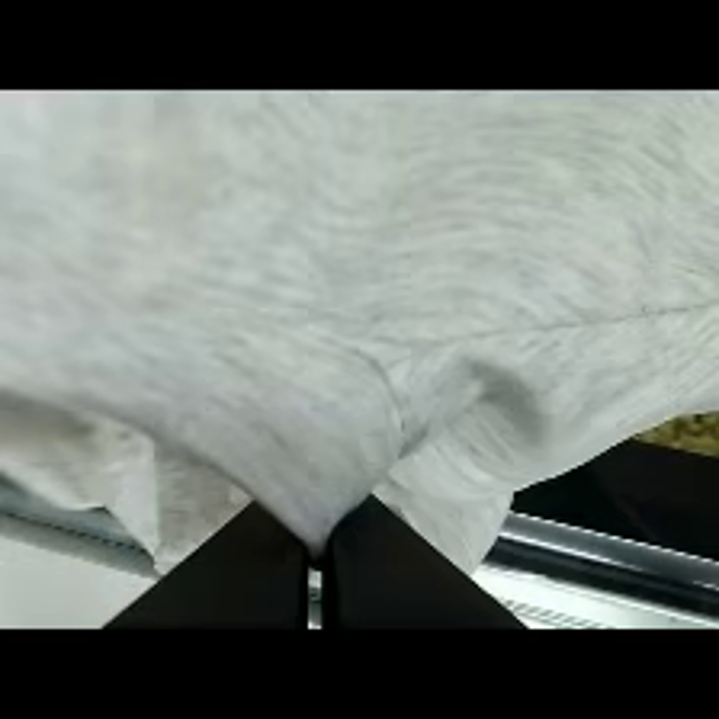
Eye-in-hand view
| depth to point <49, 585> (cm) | 36.7 |
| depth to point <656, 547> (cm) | 28.4 |
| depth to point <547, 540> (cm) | 29.5 |
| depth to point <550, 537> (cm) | 29.5 |
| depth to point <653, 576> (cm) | 28.6 |
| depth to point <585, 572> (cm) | 29.3 |
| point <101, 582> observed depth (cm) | 35.8 |
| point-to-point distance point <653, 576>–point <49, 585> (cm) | 27.7 |
